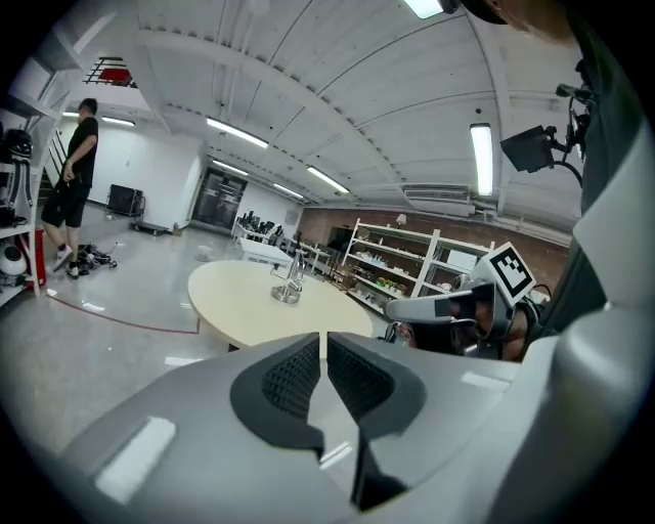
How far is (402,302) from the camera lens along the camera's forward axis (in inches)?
6.23

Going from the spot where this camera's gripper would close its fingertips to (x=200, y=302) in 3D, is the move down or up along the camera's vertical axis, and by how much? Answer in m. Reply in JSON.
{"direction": "down", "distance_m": 0.097}

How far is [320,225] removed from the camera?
6.01 meters

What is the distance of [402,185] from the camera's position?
293.5 cm

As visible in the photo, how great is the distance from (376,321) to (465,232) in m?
2.59

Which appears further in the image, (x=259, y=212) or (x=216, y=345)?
(x=259, y=212)

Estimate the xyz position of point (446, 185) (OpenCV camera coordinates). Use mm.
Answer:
(2242, -1316, 2192)

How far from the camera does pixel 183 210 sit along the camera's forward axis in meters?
3.75

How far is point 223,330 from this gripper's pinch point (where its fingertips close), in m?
0.42

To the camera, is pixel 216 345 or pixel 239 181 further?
pixel 239 181

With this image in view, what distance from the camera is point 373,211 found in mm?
4433

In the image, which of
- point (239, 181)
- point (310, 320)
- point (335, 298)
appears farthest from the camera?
point (239, 181)

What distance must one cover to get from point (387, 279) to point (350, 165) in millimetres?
2813

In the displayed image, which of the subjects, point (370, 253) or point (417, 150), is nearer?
point (417, 150)

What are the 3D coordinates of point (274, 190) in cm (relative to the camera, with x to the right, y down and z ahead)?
(-176.7, -249.6, 529.2)

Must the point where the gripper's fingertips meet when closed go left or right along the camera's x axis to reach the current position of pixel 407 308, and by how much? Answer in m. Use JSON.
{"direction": "right", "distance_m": 0.086}

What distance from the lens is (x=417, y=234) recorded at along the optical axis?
107.07 inches

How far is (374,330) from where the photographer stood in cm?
237.8

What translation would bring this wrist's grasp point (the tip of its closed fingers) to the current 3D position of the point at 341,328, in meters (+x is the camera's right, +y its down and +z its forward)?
(0.073, 0.251, 0.524)

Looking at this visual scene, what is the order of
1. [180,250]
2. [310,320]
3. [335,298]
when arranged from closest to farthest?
1. [310,320]
2. [335,298]
3. [180,250]

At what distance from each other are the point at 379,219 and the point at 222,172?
558.7 cm

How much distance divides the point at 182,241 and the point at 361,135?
15.579 ft

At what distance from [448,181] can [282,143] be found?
3.43 meters

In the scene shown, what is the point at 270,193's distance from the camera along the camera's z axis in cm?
529.1

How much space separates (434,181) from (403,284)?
2192 mm

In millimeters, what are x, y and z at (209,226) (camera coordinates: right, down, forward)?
(-4086, -1143, 4776)

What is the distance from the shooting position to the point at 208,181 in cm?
446.4
